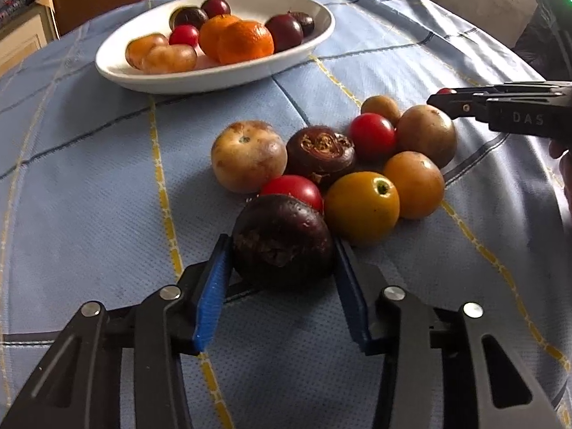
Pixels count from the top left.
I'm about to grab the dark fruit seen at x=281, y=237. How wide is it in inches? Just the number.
1.6
